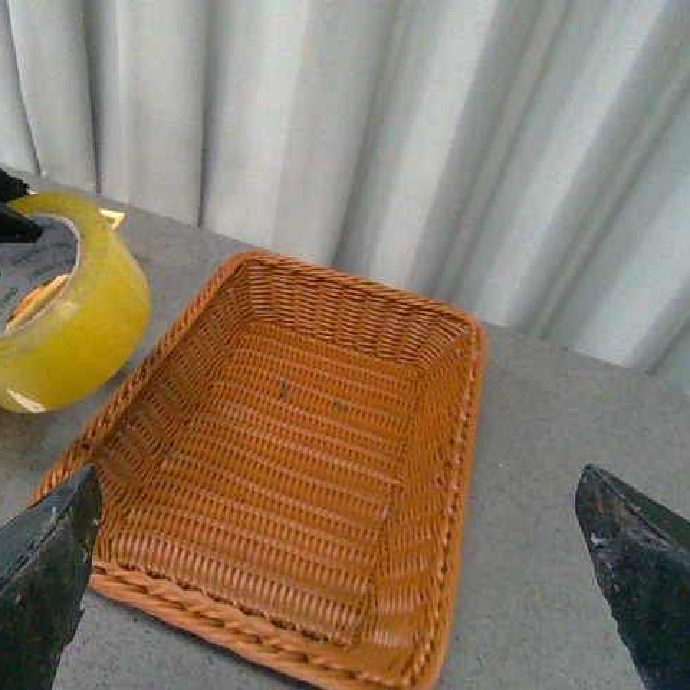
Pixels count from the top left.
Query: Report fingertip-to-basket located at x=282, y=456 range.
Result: About 34 centimeters
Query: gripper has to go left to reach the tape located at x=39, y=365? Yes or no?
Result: Yes
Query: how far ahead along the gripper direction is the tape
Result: About 15 centimeters
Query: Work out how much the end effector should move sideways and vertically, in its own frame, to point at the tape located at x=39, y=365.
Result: 12 centimeters to the left, then 7 centimeters down
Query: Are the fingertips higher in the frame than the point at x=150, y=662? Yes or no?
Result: Yes
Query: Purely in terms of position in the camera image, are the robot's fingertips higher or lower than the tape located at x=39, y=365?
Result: Lower
